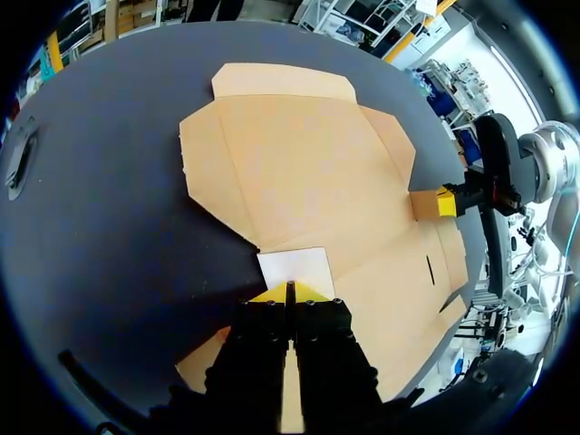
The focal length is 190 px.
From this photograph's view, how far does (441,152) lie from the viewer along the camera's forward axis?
0.32 m

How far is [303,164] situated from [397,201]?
11.7 centimetres

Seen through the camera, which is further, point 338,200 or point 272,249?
point 338,200

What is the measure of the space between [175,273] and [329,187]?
0.13 metres

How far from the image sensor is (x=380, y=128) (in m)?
0.21

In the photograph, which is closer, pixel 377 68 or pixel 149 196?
pixel 149 196

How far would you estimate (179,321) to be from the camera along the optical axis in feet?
0.30

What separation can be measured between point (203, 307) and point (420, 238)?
0.23 m

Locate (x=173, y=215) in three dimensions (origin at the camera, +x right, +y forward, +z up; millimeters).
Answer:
(-77, 109, -2)

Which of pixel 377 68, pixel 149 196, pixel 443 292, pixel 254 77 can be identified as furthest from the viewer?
pixel 377 68

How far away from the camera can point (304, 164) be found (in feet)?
0.51

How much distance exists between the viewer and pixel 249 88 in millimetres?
156

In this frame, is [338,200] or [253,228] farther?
[338,200]

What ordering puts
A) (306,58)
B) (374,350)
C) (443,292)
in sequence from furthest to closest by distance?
(306,58)
(443,292)
(374,350)

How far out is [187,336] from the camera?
8.9 cm

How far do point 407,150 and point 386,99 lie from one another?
0.16 m

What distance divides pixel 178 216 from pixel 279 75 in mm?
169

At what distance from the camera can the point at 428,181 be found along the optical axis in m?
0.24

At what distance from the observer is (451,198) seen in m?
0.15

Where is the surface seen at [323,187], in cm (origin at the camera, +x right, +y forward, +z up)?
(2.6, 15.5, 2.1)

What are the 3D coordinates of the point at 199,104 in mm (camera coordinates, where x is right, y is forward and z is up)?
(-82, 138, 97)

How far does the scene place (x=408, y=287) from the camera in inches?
6.47

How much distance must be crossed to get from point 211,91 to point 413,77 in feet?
12.22
